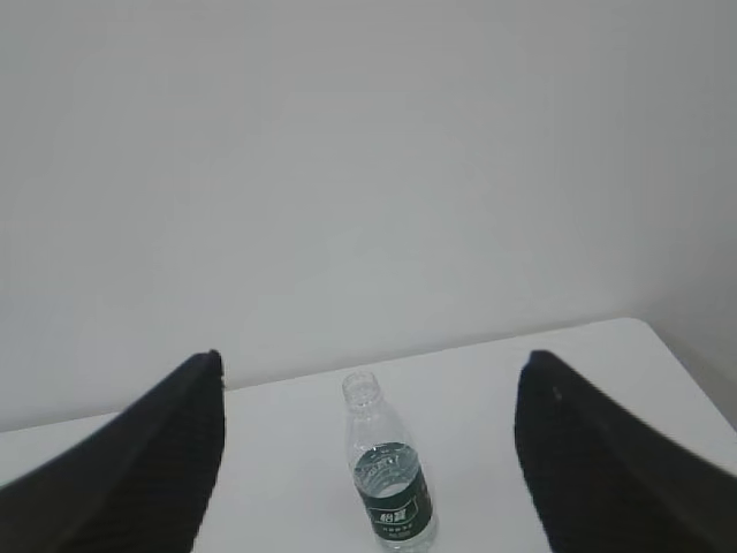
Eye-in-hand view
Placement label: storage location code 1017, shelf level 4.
Estimate depth: the bottle located at (390,482).
Answer:
0.463 metres
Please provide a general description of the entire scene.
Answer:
A clear plastic bottle with a dark green label stands on a plain white surface in front of a light grey wall. Two dark gripper fingers extend into view from the lower left and lower right, one on either side of the bottle.
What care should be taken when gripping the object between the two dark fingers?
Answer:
Grip it gently to avoid crushing it.
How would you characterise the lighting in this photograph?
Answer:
The lighting is soft and even, giving the scene a pale grey appearance.
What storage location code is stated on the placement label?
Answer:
Location code 1017.
